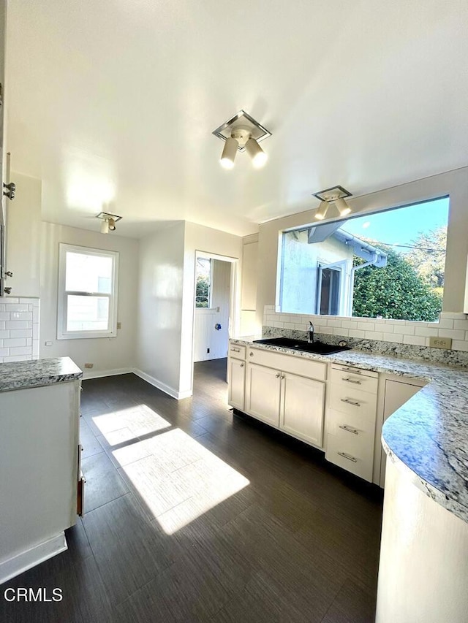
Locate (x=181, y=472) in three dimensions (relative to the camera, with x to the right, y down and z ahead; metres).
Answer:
(-0.41, 1.26, 2.02)

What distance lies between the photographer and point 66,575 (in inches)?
49.1

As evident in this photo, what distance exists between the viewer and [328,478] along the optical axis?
2047 mm

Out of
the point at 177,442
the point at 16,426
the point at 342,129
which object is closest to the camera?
the point at 16,426

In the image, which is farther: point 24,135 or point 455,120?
point 24,135

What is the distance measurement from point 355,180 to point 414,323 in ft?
4.31

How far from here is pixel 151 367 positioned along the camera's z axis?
4.19 m

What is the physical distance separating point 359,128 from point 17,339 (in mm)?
3116

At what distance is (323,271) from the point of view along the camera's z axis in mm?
3066

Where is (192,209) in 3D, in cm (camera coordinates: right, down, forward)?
(-48, -120, 303)

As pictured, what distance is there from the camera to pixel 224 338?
6242mm

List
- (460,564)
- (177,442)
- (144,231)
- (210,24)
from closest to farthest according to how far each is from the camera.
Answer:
(460,564), (210,24), (177,442), (144,231)

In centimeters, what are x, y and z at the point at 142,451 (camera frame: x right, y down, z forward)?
(-81, 124, 229)

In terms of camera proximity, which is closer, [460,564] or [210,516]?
[460,564]

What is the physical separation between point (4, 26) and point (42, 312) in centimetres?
398

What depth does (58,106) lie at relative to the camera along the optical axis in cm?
146

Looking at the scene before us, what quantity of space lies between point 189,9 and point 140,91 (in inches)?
19.8

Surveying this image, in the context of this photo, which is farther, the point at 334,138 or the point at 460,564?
the point at 334,138

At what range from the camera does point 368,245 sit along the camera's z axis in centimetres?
262

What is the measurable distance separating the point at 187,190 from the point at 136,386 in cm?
296

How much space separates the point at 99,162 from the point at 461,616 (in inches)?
113

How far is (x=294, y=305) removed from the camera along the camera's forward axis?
3.24 m

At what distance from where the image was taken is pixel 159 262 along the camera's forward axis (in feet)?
13.3
